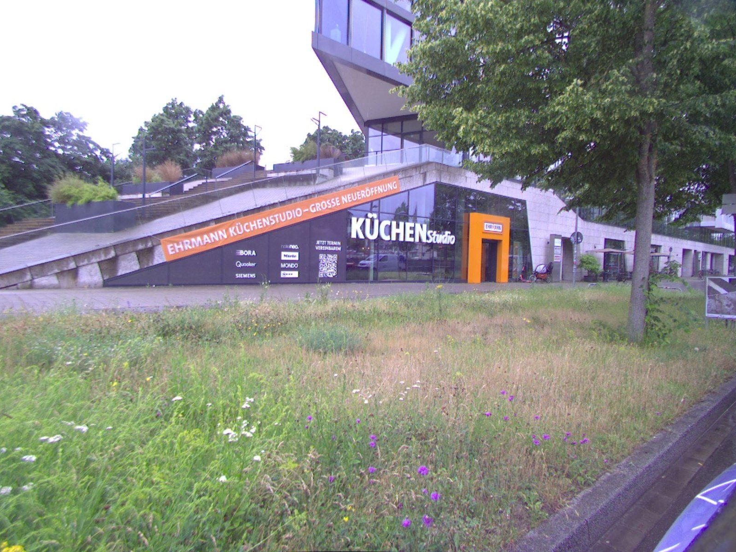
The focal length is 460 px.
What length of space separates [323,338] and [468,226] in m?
22.4

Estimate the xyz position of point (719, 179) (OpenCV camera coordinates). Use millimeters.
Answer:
(11313, -2992, 15330)

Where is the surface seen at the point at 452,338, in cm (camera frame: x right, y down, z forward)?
(136, 98, 752)

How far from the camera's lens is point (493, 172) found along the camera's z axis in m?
10.2

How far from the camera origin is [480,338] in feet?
21.3

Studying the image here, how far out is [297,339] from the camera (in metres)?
6.27

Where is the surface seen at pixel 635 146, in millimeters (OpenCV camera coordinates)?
(4272, -2011, 7546)

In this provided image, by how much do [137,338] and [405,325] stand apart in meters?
4.49

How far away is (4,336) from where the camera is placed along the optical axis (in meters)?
4.82

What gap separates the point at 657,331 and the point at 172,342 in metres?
7.44

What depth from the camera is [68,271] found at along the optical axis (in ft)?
45.8

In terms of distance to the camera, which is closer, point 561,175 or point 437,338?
point 437,338

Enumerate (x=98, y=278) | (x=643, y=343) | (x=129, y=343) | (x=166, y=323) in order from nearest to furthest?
1. (x=129, y=343)
2. (x=166, y=323)
3. (x=643, y=343)
4. (x=98, y=278)

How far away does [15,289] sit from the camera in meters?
13.1

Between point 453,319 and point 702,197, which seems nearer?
point 453,319

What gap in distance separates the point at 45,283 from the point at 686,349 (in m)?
16.1

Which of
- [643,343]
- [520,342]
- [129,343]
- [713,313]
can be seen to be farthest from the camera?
[713,313]

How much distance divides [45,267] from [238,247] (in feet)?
21.0

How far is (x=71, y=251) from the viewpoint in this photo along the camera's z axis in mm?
14342

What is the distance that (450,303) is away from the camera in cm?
1205

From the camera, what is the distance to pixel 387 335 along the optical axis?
23.9 ft

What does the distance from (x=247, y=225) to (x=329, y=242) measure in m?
4.04

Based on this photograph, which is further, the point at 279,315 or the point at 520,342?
the point at 279,315
